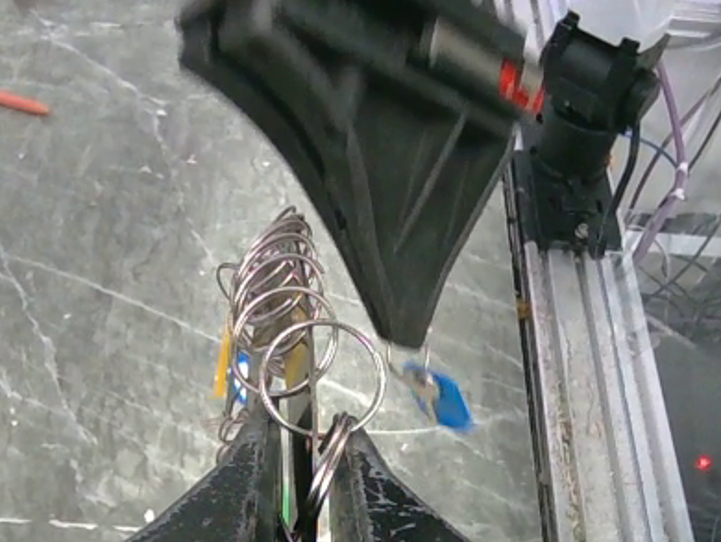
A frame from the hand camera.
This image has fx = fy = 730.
- farther one between the surface at (684, 117) and the surface at (564, 208): the surface at (684, 117)
- the surface at (598, 515) or the surface at (464, 148) in front: the surface at (464, 148)
- lens-to-surface at (76, 106) distance: 69.4 cm
